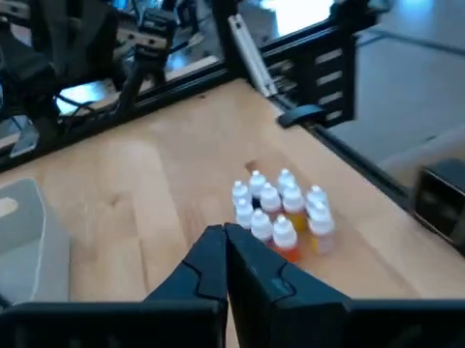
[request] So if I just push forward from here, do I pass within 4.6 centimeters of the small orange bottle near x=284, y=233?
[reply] nope
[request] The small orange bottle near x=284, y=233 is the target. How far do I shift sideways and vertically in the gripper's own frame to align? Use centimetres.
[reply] right: 5.9 centimeters and down: 6.4 centimeters
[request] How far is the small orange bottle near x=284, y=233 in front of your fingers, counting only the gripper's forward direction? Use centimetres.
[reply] about 11.0 centimeters
